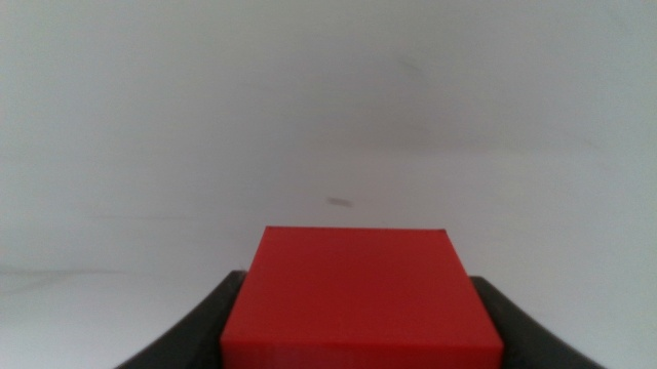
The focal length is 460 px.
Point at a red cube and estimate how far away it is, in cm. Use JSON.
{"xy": [359, 298], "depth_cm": 9.6}
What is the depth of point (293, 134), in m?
0.187
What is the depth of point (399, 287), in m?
0.101
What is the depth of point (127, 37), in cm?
17.8
